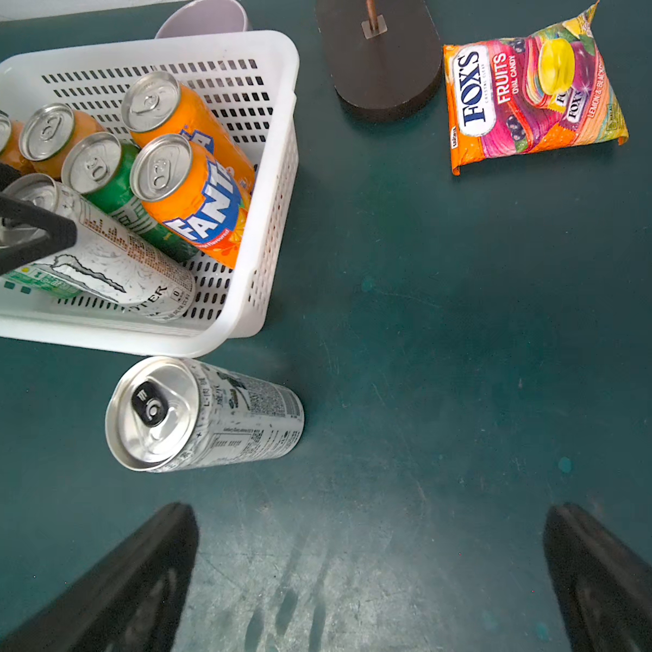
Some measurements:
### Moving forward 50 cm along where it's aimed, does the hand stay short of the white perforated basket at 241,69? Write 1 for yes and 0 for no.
0

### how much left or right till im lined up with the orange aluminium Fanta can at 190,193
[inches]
Left 5.2 in

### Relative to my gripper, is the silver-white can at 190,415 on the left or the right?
Left

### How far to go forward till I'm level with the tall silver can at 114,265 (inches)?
8.3 in

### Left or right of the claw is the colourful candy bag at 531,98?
Right

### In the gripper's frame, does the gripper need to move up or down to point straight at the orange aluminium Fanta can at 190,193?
Up

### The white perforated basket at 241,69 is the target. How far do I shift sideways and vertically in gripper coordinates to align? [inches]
Left 4.5 in, up 5.1 in

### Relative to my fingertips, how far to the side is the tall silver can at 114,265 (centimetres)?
Left 19.7 cm

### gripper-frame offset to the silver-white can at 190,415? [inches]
Left 3.5 in, down 1.5 in, forward 3.3 in

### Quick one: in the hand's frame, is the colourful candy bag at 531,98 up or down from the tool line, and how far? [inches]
Up 4.2 in

